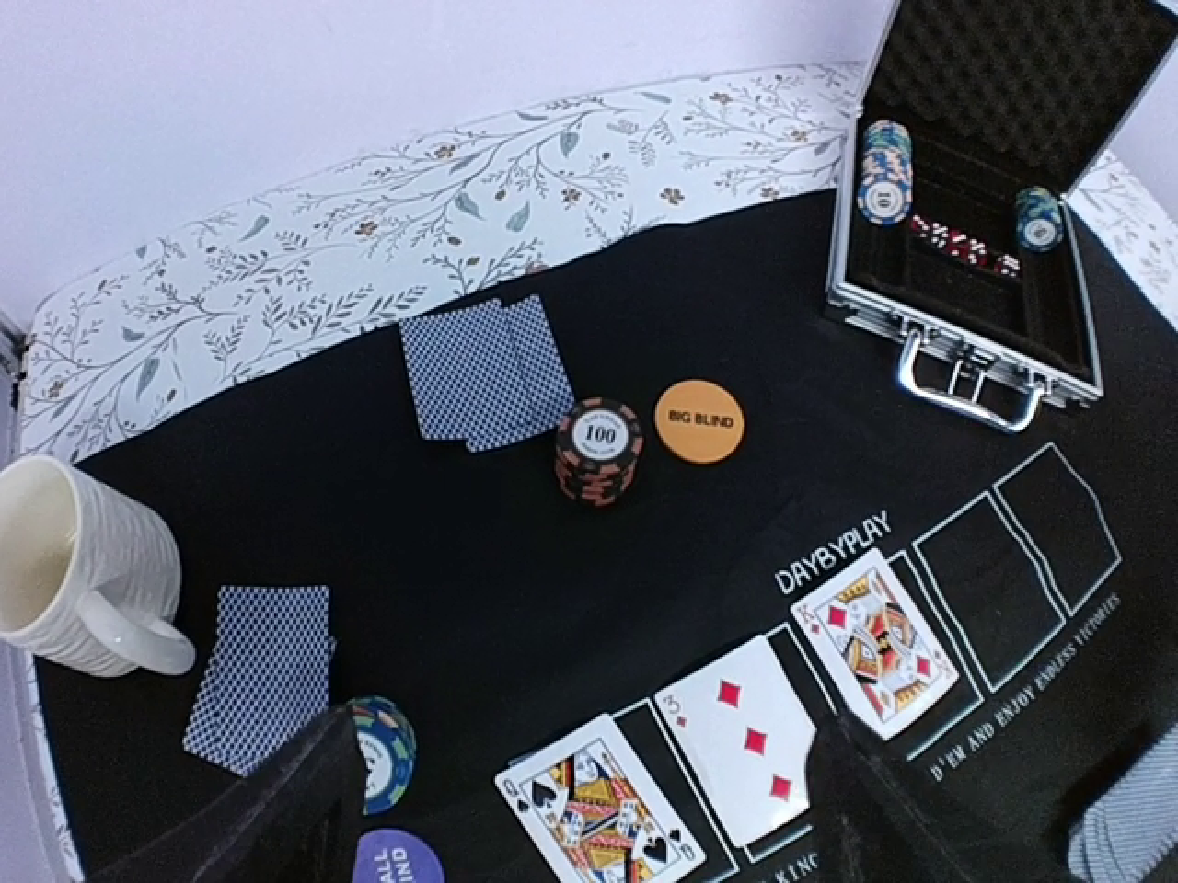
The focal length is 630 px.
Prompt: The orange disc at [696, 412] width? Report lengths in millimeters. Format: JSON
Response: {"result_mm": 47}

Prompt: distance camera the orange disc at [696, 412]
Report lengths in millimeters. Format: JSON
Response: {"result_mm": 331}

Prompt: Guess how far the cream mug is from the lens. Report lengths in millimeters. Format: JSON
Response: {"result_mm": 212}

